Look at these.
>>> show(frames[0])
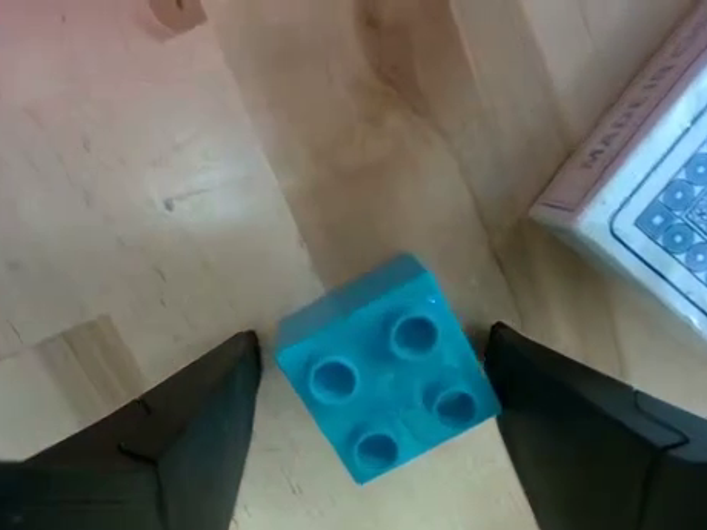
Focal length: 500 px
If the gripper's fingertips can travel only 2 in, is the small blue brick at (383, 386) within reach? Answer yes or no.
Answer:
Yes.
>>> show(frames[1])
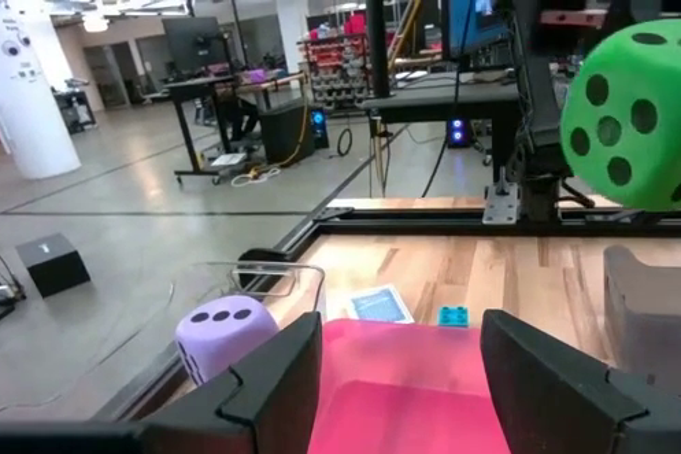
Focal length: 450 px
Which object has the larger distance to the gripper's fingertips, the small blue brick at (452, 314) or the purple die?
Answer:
The small blue brick.
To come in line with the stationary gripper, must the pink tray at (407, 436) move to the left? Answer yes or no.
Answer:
Yes.
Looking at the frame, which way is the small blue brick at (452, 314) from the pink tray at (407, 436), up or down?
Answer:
Up.
